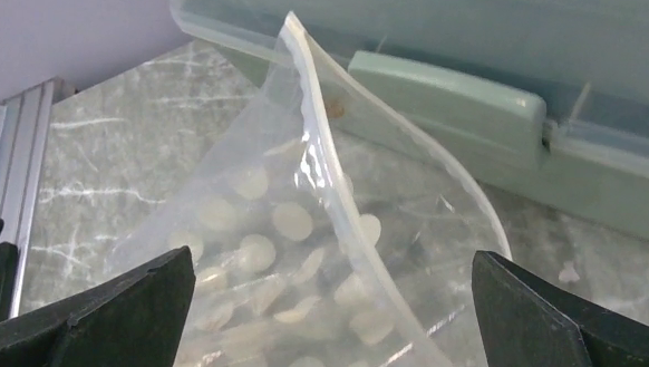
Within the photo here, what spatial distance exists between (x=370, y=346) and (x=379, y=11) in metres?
0.195

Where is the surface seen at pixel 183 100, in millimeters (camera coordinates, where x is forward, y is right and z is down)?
(468, -133, -77)

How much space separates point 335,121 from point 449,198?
0.099 m

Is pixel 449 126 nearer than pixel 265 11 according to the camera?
Yes

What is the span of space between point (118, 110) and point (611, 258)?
0.453 meters

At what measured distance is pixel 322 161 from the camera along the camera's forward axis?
0.195 m

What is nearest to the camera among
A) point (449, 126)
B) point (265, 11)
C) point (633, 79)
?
point (633, 79)

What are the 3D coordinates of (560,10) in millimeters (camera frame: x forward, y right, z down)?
(161, 80, -59)

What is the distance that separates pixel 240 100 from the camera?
1.436 ft

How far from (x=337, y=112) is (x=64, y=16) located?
34.7cm

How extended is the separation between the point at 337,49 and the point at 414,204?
11.9 cm

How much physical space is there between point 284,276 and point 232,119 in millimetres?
158

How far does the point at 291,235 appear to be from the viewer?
355 mm

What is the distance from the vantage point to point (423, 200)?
32.7cm

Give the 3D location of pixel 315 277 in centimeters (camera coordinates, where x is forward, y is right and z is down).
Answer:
(33.4, -0.6, 6.5)

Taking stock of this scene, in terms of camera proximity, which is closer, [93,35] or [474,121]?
[474,121]

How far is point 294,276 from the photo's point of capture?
0.340 m

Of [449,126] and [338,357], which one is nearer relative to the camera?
[449,126]

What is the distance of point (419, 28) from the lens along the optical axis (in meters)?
0.218

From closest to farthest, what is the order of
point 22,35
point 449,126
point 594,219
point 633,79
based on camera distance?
point 633,79, point 449,126, point 594,219, point 22,35

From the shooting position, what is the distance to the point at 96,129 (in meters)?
0.501

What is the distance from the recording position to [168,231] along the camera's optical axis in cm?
40.3

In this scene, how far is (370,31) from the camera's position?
0.243 metres
